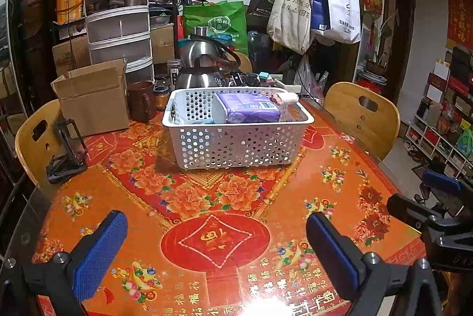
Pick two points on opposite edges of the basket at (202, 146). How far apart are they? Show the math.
Actual size: about 27.2 cm
Edge pixels: (168, 129), (310, 123)
Size in the image = sqrt((310 - 168)^2 + (129 - 123)^2) = 142 px
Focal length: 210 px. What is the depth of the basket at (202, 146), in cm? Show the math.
Distance from the camera = focal length * actual size / size in the image = 210 * 27.2 / 142 = 40.2 cm
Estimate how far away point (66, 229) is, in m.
0.310
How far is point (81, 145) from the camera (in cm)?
52.8
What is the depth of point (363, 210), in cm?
34.7
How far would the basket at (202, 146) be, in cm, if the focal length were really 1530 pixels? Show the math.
Distance from the camera = focal length * actual size / size in the image = 1530 * 27.2 / 142 = 293.1 cm
